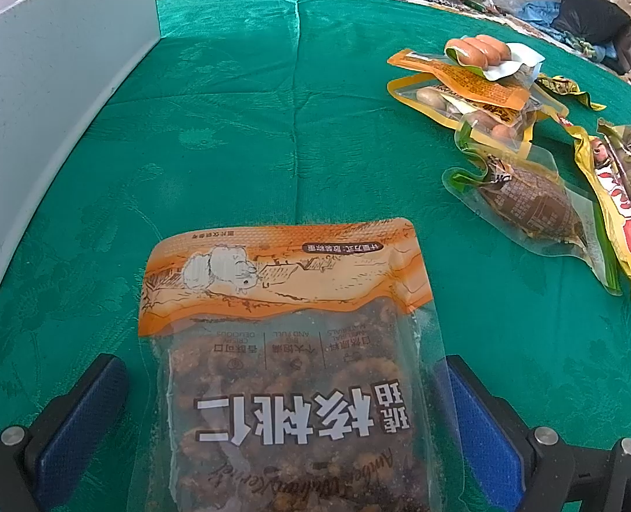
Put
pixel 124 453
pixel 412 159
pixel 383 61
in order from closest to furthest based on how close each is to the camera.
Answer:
pixel 124 453 → pixel 412 159 → pixel 383 61

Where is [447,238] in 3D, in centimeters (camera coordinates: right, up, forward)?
(5.9, 0.8, 15.0)

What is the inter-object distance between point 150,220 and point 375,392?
0.382 ft

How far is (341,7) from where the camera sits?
35.7 cm

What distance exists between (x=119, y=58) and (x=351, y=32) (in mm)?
214

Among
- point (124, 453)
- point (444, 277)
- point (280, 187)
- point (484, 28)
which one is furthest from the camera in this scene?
point (484, 28)

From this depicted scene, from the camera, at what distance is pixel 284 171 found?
0.166 metres

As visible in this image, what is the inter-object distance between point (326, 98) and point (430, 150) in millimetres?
73

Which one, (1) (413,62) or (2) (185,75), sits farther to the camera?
(2) (185,75)

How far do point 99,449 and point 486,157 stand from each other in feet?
0.645

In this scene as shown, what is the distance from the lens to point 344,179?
16.6cm

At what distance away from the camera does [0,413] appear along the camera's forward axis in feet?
0.274

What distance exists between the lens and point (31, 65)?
0.113 meters

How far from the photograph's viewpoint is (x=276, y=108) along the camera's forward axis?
0.199 meters

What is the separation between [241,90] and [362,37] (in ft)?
0.512

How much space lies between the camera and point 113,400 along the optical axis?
9.0 cm

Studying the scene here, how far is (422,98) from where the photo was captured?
0.191 metres

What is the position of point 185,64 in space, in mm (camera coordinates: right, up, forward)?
(-98, 151, 235)

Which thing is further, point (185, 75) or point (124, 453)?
point (185, 75)

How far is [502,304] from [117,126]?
0.227 metres

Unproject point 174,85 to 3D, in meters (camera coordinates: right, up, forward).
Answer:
(-0.096, 0.120, 0.214)

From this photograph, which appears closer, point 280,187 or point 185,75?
point 280,187

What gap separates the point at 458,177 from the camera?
152 mm
